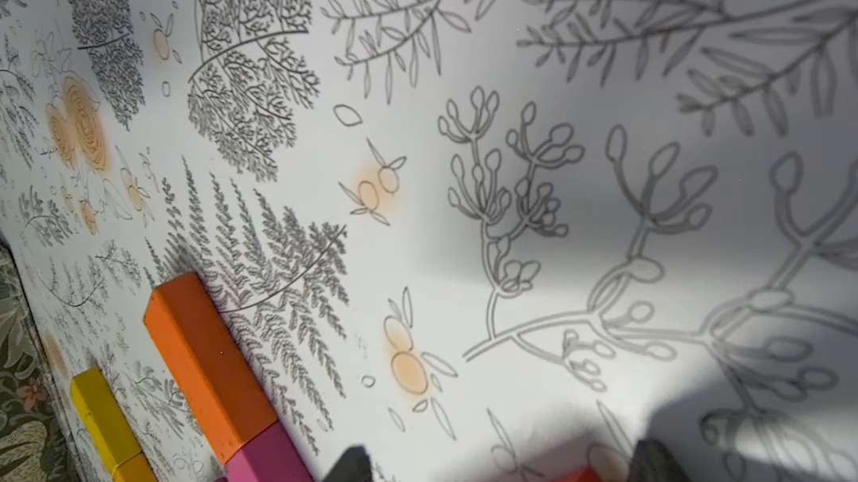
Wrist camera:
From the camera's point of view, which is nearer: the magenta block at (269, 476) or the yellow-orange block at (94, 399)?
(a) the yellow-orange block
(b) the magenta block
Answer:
(b) the magenta block
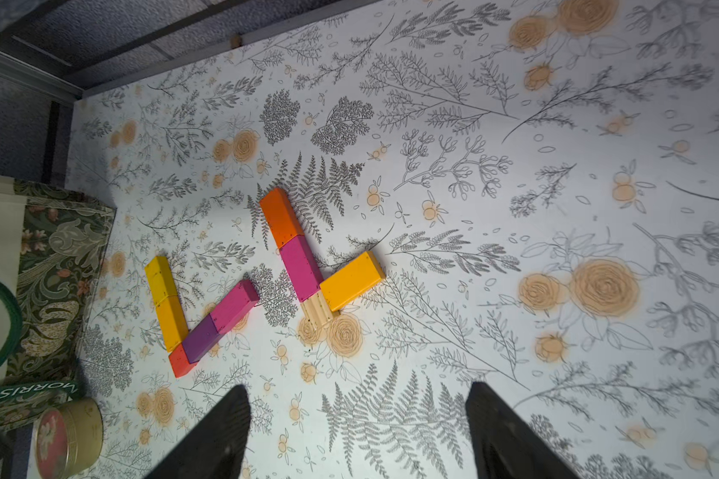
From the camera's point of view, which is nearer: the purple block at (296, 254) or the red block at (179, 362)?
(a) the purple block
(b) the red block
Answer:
(a) the purple block
